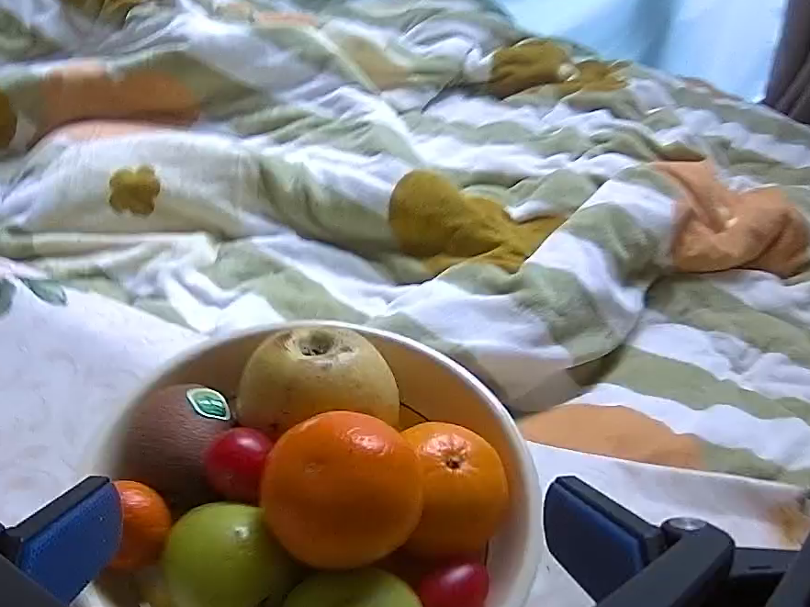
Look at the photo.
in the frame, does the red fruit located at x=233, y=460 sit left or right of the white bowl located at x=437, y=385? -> Left
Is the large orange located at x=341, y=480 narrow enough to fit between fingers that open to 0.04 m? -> No
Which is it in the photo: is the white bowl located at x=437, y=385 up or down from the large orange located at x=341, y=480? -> Up
